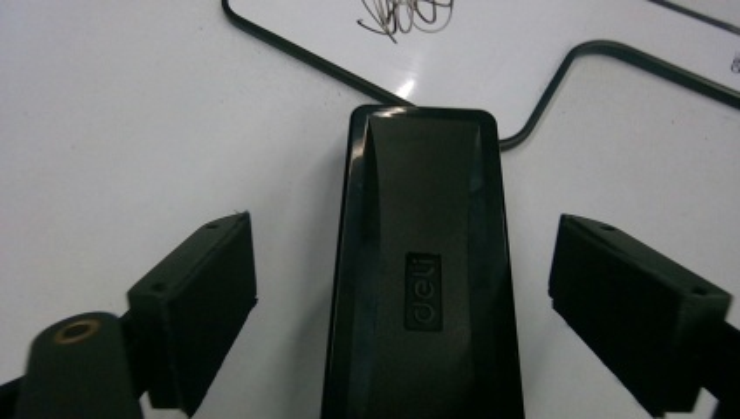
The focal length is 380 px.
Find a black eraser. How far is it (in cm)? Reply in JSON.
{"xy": [423, 281], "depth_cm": 10.5}
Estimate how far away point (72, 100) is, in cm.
16.9
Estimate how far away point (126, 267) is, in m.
0.139
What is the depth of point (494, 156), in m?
0.122
